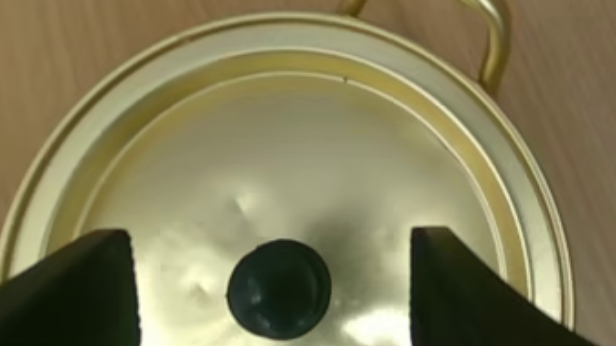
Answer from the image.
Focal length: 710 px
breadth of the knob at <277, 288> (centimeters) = 2.7
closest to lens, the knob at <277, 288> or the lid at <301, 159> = knob
